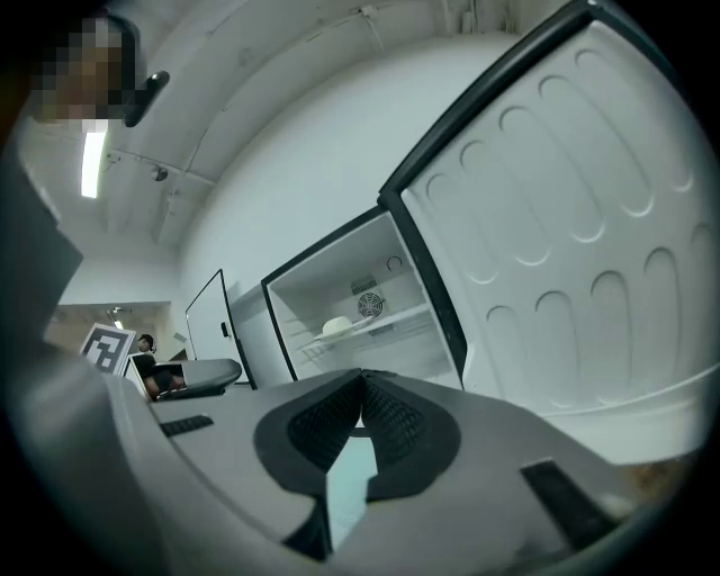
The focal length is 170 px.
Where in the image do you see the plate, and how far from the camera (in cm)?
(338, 325), 41.2 cm

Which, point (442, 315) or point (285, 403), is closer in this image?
point (285, 403)

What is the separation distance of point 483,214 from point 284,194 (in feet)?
4.105

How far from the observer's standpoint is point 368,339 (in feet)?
1.771

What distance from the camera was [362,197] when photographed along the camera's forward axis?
829mm

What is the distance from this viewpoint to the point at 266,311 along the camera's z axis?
1318 millimetres

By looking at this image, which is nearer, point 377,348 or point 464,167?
point 464,167

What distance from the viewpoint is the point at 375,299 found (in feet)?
1.709

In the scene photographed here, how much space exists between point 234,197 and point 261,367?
1662mm

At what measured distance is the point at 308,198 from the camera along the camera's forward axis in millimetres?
961

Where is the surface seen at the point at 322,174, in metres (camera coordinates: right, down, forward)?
(-0.234, -0.686, 0.929)

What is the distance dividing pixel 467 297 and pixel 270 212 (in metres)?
1.317

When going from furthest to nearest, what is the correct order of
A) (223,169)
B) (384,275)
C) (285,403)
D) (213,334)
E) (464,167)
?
(223,169) → (213,334) → (384,275) → (464,167) → (285,403)

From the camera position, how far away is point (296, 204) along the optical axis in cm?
99.8

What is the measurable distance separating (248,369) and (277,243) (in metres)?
0.913

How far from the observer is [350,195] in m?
0.856

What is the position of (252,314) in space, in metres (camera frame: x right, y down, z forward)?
(-0.989, 0.266, 1.398)

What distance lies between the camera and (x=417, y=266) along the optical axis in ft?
0.766
